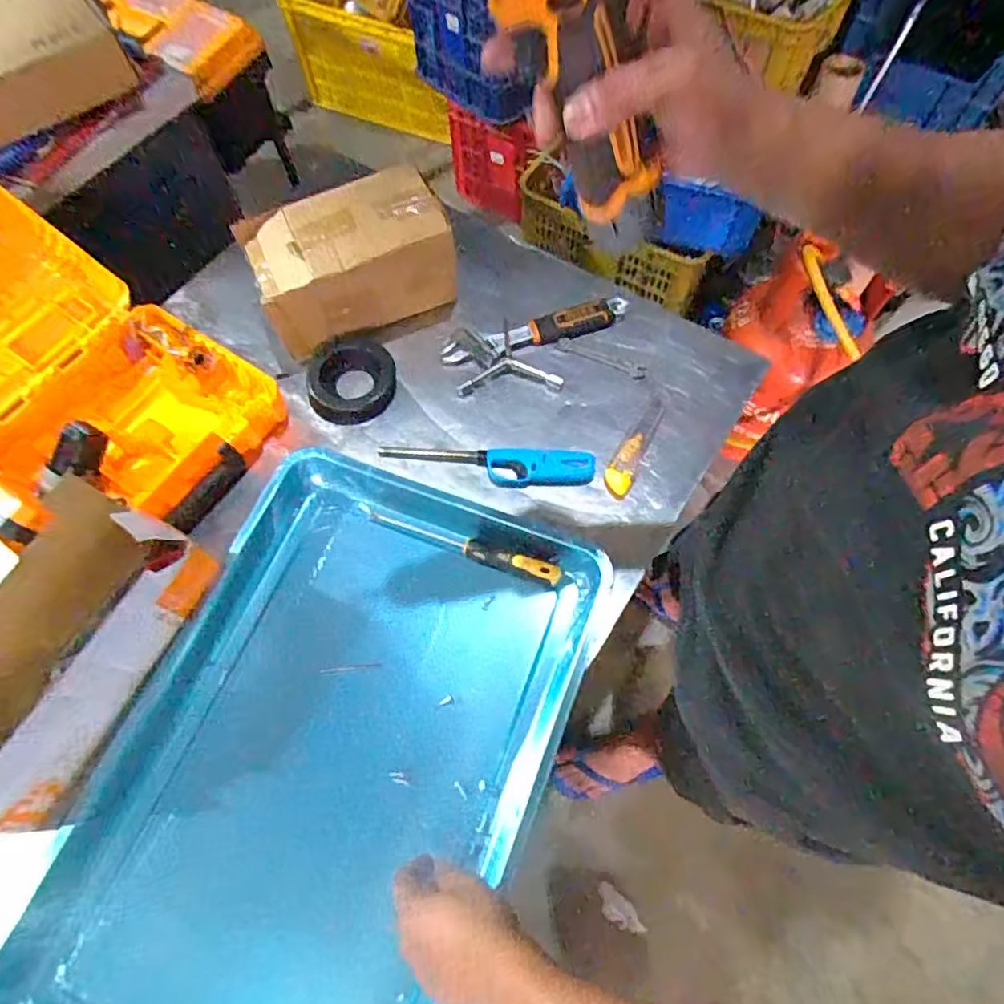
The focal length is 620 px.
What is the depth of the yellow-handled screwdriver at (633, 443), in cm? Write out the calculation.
Edges: (659, 399), (610, 495)
Physical span across the view: about 13.2 cm
Apparent span = sqrt((659 - 610)^2 + (495 - 399)^2) = 108 px
Distance = focal length * physical span / apparent span = 620 * 13.2 / 108 = 75.8 cm
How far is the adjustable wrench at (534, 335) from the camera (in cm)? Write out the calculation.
Edges: (440, 356), (628, 308)
Physical span across the view: about 25.4 cm
Apparent span = sqrt((628 - 440)^2 + (356 - 308)^2) = 194 px
Distance = focal length * physical span / apparent span = 620 * 25.4 / 194 = 81.2 cm
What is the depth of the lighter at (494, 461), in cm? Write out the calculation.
Edges: (380, 457), (594, 457)
Physical span across the view: about 25.4 cm
Apparent span = 594 - 380 = 214 px
Distance = focal length * physical span / apparent span = 620 * 25.4 / 214 = 73.6 cm
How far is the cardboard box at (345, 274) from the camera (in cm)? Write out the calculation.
Edges: (258, 296), (450, 225)
Physical span across the view: about 26.2 cm
Apparent span = sqrt((450 - 258)^2 + (296 - 225)^2) = 205 px
Distance = focal length * physical span / apparent span = 620 * 26.2 / 205 = 79.2 cm
